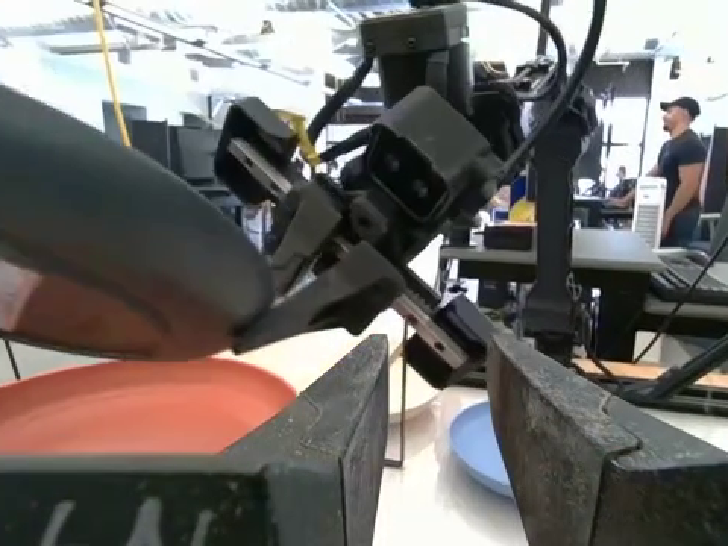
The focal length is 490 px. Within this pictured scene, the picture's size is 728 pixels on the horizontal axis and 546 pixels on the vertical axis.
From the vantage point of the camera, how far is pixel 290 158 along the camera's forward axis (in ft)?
0.875

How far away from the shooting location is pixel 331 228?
0.243m

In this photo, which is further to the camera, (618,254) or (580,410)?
(618,254)

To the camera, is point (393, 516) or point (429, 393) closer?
point (393, 516)

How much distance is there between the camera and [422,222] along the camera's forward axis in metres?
0.249

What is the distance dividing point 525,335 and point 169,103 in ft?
17.223

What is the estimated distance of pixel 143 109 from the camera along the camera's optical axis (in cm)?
504.2

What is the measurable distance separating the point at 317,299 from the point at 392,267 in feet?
0.129

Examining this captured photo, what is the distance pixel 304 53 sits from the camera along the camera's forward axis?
16.420 feet

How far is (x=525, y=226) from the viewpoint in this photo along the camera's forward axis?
1.052 m

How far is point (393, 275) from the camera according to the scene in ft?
0.787

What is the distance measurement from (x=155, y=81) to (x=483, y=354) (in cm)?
559.3

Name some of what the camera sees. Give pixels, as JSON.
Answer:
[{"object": "person", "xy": [680, 152]}]

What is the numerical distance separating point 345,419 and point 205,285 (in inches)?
4.76

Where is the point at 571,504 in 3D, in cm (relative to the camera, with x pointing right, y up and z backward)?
(2.9, -3.2, -6.6)

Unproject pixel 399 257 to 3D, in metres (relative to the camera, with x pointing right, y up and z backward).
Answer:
(0.019, 0.008, -0.254)

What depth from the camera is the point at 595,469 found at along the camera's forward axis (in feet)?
0.192

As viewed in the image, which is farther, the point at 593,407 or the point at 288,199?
the point at 288,199
